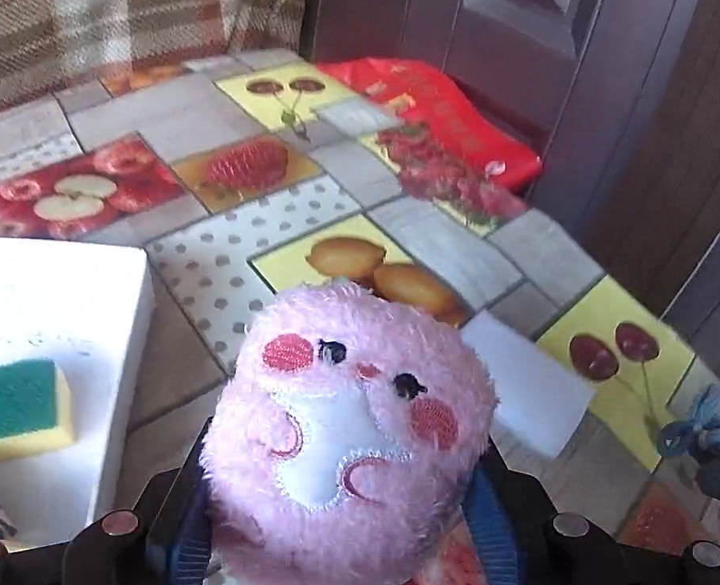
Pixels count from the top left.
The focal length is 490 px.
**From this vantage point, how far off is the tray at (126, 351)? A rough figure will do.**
~8 inches

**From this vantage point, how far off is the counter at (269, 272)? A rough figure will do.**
~12 inches

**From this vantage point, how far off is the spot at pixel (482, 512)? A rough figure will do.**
~4 inches

